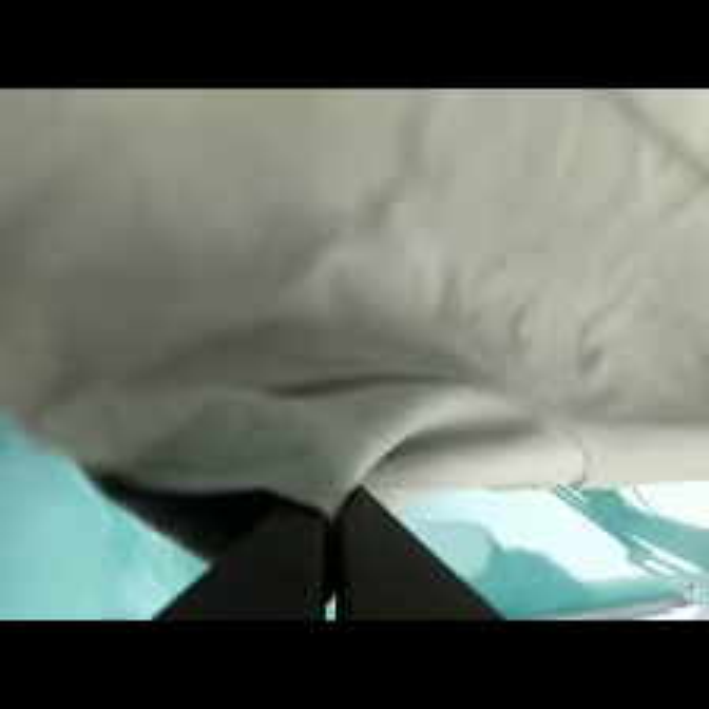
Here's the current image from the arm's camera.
The camera sees the spot at pixel (618, 552) at a depth of 0.605 meters.
Of the spot at pixel (574, 549) and the spot at pixel (39, 596), the lower depth value goes to the spot at pixel (39, 596).
The distance from the camera to the spot at pixel (466, 555) is 0.469 meters.
The camera sees the spot at pixel (533, 587) at a depth of 0.537 meters.
Along the camera's viewing axis, the spot at pixel (498, 599) is 0.514 meters out.
As the crow flies, the spot at pixel (498, 599) to the spot at pixel (574, 549) is 0.080 meters.
Measured from the camera, the spot at pixel (707, 564) is 0.721 meters away.
A straight line from the spot at pixel (466, 555) to the spot at pixel (533, 587) would be 0.098 meters long.
